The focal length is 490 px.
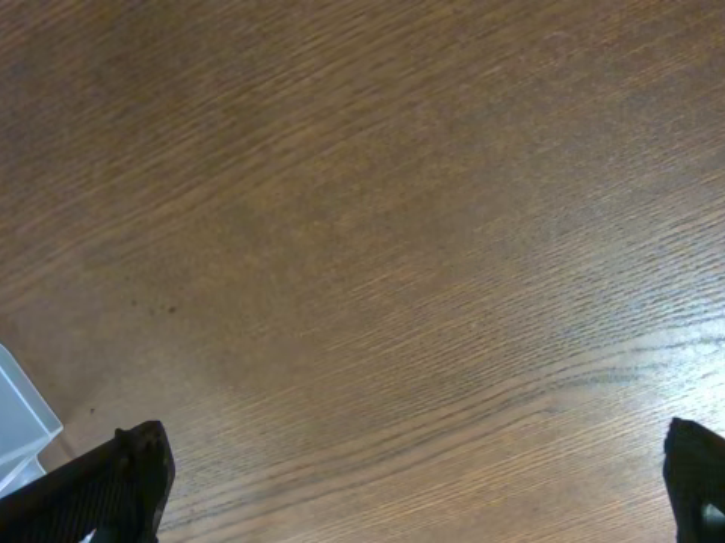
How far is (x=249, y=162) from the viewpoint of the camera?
0.24 metres

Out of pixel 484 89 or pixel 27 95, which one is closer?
pixel 484 89

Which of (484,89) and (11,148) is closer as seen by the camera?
(484,89)

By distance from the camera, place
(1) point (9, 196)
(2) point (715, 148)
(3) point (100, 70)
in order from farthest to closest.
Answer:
1. (1) point (9, 196)
2. (3) point (100, 70)
3. (2) point (715, 148)

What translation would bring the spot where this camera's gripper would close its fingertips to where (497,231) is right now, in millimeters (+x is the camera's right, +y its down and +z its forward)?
(57, -54, 136)

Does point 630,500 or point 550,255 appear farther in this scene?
point 630,500

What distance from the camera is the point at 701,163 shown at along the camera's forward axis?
21.0 cm

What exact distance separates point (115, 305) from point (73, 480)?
0.21 metres

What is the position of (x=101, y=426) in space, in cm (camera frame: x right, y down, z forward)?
(-14.4, 8.6, 28.5)

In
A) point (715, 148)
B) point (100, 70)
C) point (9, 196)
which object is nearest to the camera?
point (715, 148)

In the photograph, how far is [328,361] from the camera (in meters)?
0.26

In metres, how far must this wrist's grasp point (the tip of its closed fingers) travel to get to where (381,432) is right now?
0.18

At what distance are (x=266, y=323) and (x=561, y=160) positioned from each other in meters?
0.17

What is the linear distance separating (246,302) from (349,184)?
0.263ft

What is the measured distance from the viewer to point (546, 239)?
0.23 meters

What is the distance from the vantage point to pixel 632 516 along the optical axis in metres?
0.26

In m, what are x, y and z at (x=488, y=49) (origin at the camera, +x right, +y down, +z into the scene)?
(0.056, -0.098, 0.211)

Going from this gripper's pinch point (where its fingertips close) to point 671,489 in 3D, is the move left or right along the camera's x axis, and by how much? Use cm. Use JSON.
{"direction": "right", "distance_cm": 4.8}

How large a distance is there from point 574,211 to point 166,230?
19.8cm

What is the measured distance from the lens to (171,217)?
0.25m

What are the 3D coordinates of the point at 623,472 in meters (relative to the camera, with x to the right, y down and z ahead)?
(0.142, 0.110, 0.253)

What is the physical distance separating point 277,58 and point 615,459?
265 mm

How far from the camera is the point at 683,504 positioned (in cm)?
8.0

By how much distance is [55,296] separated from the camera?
268 millimetres

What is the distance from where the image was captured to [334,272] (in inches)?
9.66

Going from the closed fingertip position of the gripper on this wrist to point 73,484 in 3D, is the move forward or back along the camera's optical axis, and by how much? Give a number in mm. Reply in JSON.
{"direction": "back", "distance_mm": 18}

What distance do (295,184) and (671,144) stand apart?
0.17 m
